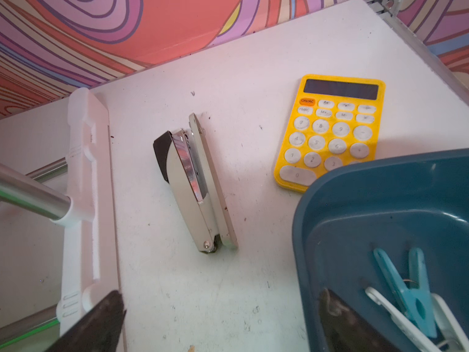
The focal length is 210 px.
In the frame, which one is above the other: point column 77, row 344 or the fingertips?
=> the fingertips
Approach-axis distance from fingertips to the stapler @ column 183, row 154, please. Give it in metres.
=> approx. 0.159 metres
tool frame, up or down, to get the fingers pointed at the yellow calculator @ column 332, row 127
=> up
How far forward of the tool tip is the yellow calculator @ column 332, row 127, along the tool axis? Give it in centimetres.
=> approx. 15.9 centimetres
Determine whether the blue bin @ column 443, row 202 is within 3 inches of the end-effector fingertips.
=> no
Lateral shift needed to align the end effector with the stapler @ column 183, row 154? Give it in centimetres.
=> left by 4.2 centimetres
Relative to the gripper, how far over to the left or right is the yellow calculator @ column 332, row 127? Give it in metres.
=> right by 0.118 metres
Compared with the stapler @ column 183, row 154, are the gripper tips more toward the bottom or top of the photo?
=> bottom
